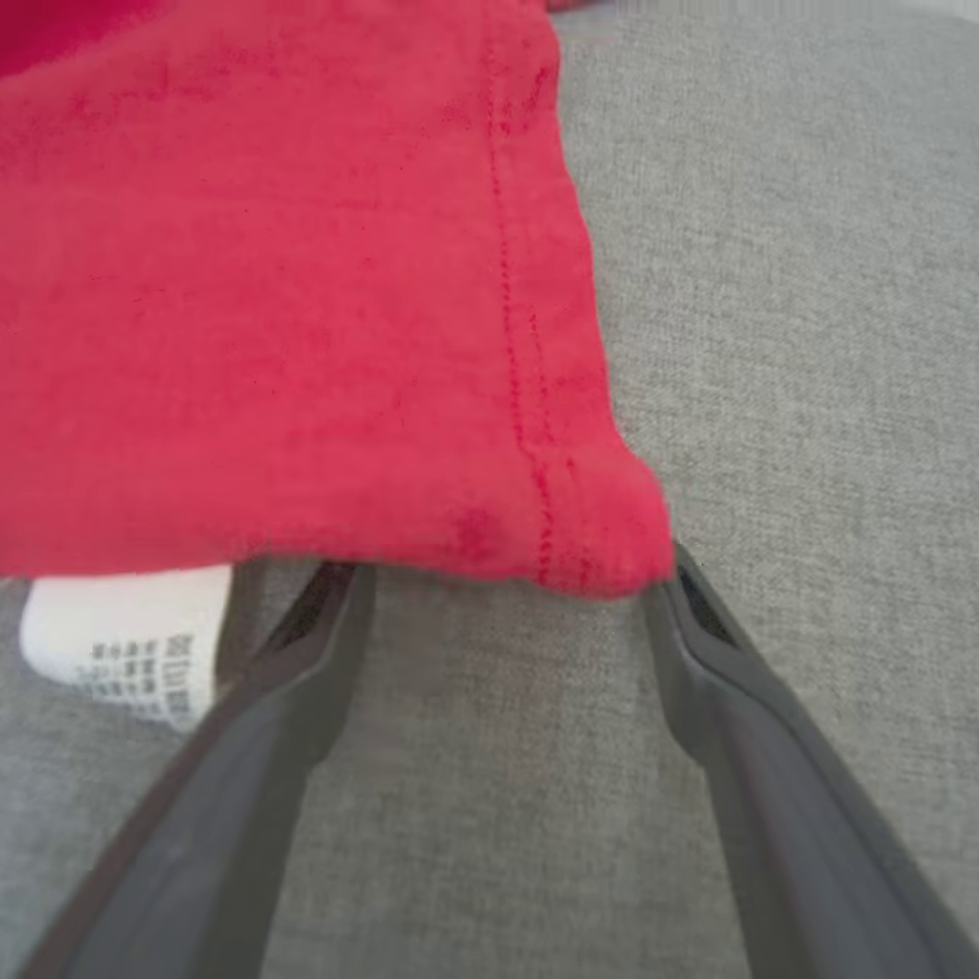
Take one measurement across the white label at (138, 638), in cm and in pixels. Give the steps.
Real span ~ 2.7 cm
Edges: (20, 622), (217, 650)
Span in the image = sqrt((217 - 20)**2 + (650 - 622)**2) = 199 px
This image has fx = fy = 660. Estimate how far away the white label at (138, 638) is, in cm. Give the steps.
Depth = focal length * real span / span in the image = 660 * 2.7 / 199 = 9.0 cm
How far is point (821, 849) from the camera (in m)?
0.062
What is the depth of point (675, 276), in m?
0.134
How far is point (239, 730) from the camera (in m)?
0.073
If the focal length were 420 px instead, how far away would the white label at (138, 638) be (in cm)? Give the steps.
Depth = focal length * real span / span in the image = 420 * 2.7 / 199 = 5.7 cm
